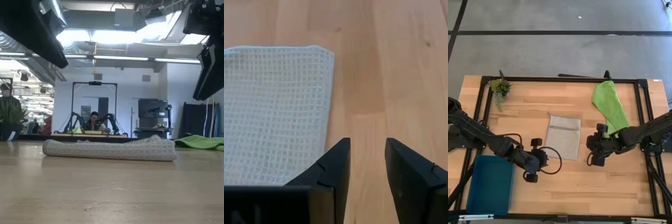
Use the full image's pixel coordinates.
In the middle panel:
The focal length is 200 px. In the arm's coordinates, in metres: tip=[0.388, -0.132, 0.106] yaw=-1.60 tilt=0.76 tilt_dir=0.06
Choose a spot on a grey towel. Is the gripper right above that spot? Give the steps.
Grey towel: at (243, 112)
Where the gripper would land: (369, 174)
Offset right in the picture: about -0.154 m
Offset up in the picture: about 0.076 m
Picture right, in the arm's axes = (cos(yaw), sin(yaw)) = (cos(-1.60), sin(-1.60)) = (-0.029, -1.000)
Picture up, in the arm's axes = (-sin(yaw), cos(yaw)) = (1.000, -0.029)
Move = offset right * picture right + offset up * picture up = -0.154 * (-0.029, -1.000) + 0.076 * (1.000, -0.029) = (0.080, 0.152) m
Target = tip + move = (0.388, -0.132) + (0.080, 0.152) = (0.468, 0.020) m
Length of the move = sqrt(0.080^2 + 0.152^2) = 0.172 m
Lined up (within 0.02 m)? 0.172 >= 0.02, so no
